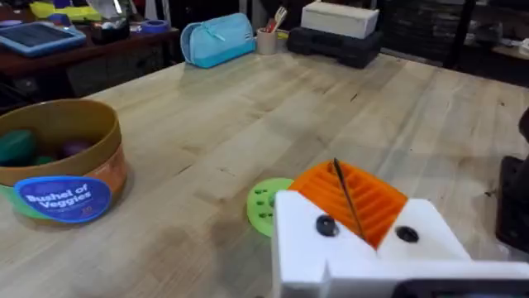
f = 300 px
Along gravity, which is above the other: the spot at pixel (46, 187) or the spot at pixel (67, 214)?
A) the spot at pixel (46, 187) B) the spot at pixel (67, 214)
A
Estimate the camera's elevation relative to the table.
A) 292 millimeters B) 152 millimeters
A
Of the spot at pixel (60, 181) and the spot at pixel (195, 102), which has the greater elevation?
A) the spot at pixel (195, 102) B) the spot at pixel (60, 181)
B
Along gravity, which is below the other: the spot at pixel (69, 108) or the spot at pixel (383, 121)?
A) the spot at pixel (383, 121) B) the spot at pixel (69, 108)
A
